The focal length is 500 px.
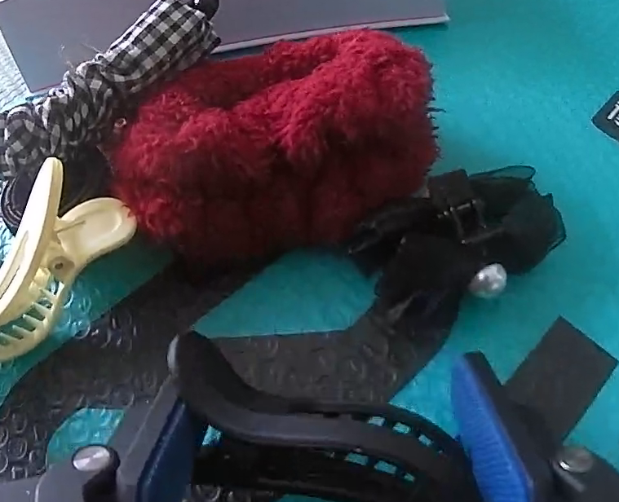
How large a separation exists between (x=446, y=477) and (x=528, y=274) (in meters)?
0.09

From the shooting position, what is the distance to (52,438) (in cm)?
13.4

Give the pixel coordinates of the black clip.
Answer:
(302,420)

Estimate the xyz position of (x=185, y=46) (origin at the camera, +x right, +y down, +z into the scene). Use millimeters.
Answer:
(-42, -67, 153)

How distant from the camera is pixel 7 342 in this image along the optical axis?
0.14m

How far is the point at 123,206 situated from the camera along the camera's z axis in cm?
14.5

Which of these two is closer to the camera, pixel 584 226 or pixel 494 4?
pixel 584 226

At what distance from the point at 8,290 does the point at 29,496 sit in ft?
0.28

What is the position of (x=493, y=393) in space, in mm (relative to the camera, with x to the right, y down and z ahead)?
(38, 30, 96)

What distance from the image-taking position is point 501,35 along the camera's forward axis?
0.743 ft

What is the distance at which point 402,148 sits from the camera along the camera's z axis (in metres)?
0.15

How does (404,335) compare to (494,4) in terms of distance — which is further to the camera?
(494,4)

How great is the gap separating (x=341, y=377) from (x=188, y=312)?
0.174 feet

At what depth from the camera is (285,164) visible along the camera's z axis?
0.14 m

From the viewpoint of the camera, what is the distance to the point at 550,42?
222 mm

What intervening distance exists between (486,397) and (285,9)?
193 millimetres

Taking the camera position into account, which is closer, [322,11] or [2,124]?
[2,124]

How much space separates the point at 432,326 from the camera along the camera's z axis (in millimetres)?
146
